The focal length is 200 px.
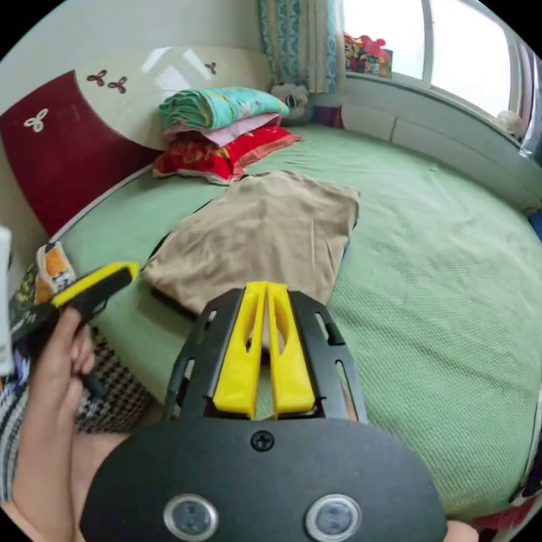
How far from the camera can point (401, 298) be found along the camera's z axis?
273 millimetres

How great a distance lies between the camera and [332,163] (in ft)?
2.128

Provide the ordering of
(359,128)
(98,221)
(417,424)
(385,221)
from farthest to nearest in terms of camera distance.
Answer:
(359,128) > (98,221) > (385,221) > (417,424)

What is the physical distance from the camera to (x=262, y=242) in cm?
28.6

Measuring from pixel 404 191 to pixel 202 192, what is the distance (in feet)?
1.982

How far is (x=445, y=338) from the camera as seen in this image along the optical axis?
220 millimetres

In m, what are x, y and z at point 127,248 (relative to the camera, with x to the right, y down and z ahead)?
(-0.323, -0.059, 0.382)

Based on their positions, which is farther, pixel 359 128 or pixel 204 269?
pixel 359 128

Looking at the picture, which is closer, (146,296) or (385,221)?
(146,296)

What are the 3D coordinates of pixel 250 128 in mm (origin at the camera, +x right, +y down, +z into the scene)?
(-78, -545, 655)

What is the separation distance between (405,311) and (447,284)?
130mm

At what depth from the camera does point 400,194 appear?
493mm

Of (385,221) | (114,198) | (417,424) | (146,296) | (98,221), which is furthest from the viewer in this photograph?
(114,198)

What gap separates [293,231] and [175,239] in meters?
0.190

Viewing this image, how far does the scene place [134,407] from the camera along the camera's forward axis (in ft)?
1.365

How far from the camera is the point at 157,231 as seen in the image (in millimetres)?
411

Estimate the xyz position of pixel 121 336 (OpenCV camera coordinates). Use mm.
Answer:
(-256, 105, 269)

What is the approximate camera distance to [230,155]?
0.592 meters

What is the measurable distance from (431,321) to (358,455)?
305mm

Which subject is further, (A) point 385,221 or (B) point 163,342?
(A) point 385,221

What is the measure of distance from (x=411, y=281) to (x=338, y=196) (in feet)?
0.631

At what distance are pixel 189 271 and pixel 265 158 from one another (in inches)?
24.14

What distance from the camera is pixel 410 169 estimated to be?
26.72 inches
